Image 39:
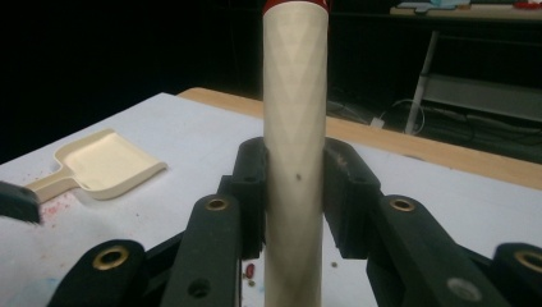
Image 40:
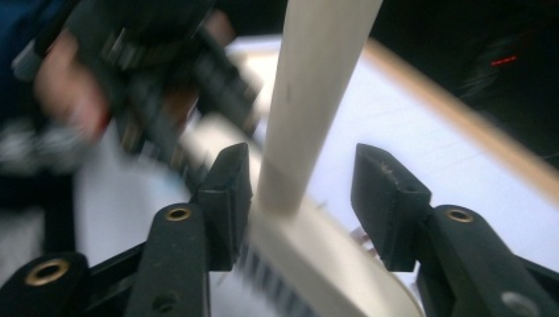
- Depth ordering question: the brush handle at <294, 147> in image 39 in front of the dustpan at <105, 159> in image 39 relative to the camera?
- Yes.
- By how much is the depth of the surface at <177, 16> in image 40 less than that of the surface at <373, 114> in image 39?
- 1.64 m.
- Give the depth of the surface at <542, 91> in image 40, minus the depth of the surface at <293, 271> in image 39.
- 1.33 m.
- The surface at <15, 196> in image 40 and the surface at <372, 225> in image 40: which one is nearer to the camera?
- The surface at <372, 225> in image 40.
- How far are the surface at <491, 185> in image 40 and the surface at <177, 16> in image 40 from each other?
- 0.38 m.
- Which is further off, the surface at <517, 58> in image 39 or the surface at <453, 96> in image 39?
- The surface at <453, 96> in image 39.
